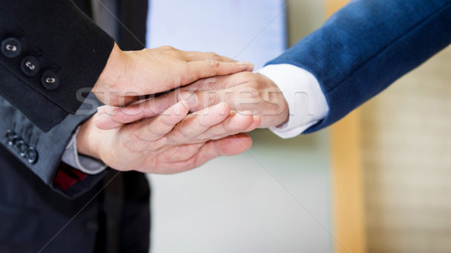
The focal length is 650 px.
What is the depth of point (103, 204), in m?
0.783
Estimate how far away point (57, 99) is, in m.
0.554
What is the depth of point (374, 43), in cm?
71.7
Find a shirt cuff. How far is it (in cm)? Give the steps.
Location: (297, 98)
Edge pixels: (285, 64), (307, 127)
Apparent span = sqrt((307 - 285)**2 + (127 - 64)**2) = 67 px
Physical span ~ 7.3 cm
Depth = focal length * physical span / apparent span = 650 * 7.3 / 67 = 70.8 cm
